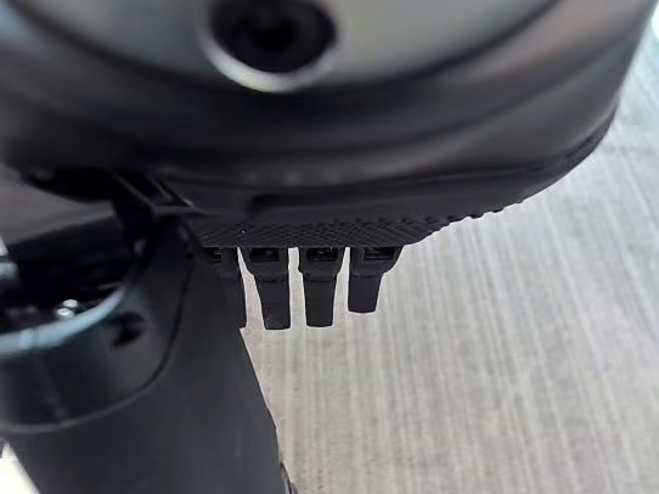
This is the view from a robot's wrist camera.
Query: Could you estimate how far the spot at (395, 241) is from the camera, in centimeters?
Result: ~9.3 centimeters
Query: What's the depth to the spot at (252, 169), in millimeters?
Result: ~56 millimeters
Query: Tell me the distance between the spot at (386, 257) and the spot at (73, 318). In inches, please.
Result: ~4.3 inches
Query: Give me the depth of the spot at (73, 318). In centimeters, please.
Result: ~4.4 centimeters
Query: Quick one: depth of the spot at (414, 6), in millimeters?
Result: ~46 millimeters
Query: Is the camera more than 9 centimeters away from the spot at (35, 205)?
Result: no
